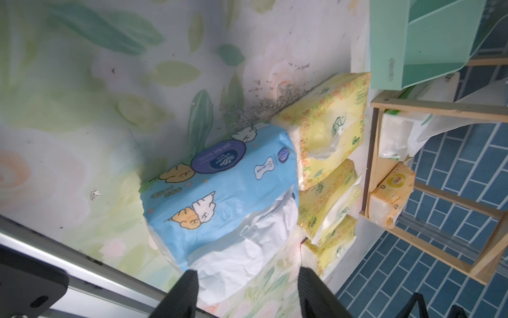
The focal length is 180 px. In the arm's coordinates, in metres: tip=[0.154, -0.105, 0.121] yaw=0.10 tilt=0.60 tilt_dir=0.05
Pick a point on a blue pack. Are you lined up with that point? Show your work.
Blue pack: at (220, 193)
Going straight down, the gripper lands at: (205, 208)
Offset right in the picture: about 0.013 m
Offset up in the picture: about 0.008 m
Picture right, in the arm's axes = (cos(yaw), sin(yaw)) = (cos(0.10), sin(0.10)) = (0.995, 0.100)
Picture up, in the arm's axes = (-sin(yaw), cos(yaw)) = (-0.100, 0.995)
Move = offset right * picture right + offset up * picture up = 0.013 * (0.995, 0.100) + 0.008 * (-0.100, 0.995) = (0.012, 0.009) m
New position = tip + move = (0.154, -0.105) + (0.012, 0.009) = (0.166, -0.096) m
Length of the move = sqrt(0.012^2 + 0.009^2) = 0.015 m
Lined up (within 0.02 m)? 0.015 < 0.02, so yes
